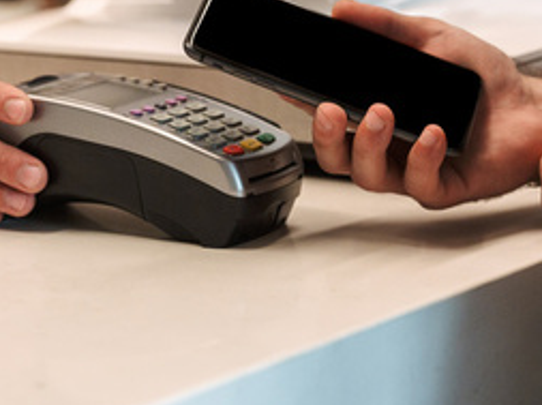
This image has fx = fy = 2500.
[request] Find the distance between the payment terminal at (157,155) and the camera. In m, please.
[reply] Approx. 1.214 metres
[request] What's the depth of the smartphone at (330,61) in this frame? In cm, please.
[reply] Approx. 123.9 centimetres
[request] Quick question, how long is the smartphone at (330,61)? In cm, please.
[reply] Approx. 14.6 centimetres
